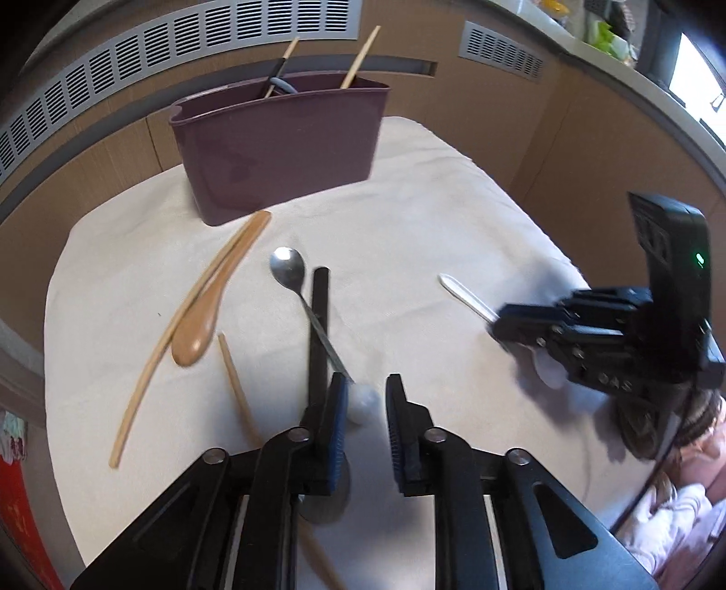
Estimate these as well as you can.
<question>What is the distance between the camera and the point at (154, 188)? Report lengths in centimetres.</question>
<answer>25.1 cm</answer>
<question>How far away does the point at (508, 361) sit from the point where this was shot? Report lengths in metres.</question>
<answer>0.175 m</answer>
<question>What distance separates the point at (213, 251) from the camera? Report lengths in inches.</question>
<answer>8.0 in</answer>
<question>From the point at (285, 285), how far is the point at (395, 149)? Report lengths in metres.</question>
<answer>0.238 m</answer>
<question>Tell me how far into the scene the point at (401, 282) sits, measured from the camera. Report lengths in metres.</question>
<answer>0.202 m</answer>
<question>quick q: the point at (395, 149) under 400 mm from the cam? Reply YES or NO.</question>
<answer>YES</answer>
